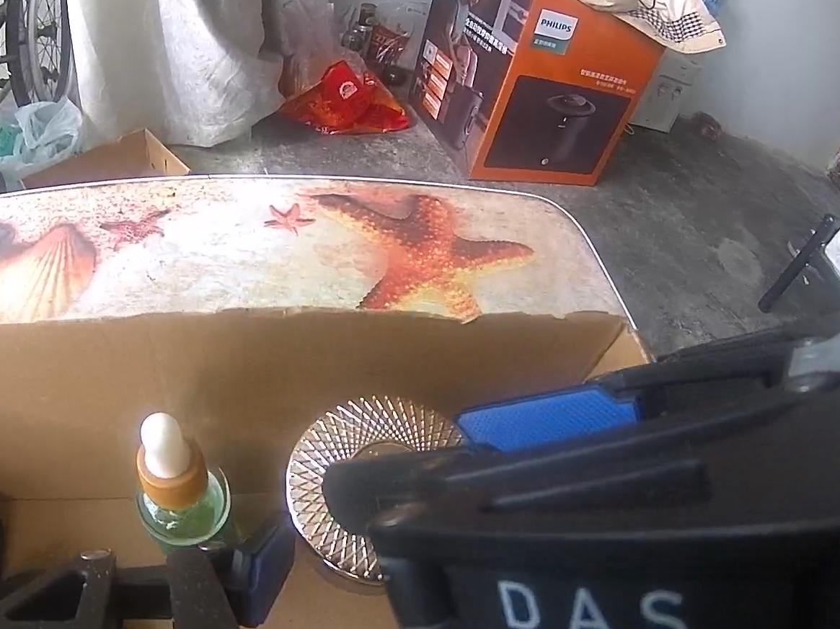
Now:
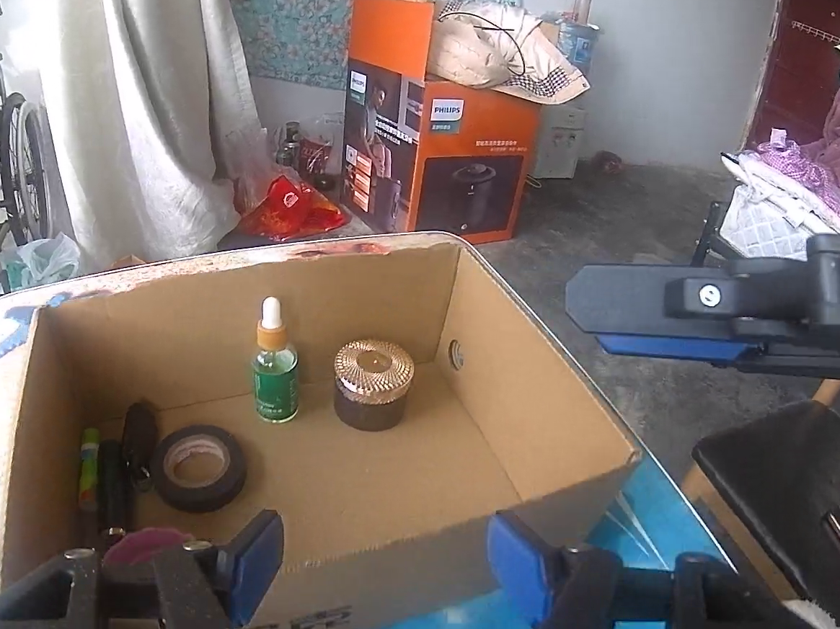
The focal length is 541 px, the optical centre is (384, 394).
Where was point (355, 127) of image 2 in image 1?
[440, 21]
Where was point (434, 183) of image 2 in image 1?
[522, 105]
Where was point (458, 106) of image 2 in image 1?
[570, 25]
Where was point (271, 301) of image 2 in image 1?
[160, 424]
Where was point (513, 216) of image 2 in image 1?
[602, 162]
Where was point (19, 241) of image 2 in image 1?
[20, 101]
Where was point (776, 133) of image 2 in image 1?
out of view
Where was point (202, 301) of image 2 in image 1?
[37, 370]
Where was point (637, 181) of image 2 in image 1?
[733, 155]
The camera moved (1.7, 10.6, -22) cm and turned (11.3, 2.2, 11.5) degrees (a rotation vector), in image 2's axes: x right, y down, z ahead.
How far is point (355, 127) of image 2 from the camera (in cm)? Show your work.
In image 1: (440, 21)
Lens distortion: too large to triangulate
Estimated depth ~ 156.5 cm
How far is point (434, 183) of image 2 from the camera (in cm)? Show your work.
In image 1: (522, 105)
Lens distortion: too large to triangulate
Estimated depth ~ 143.6 cm
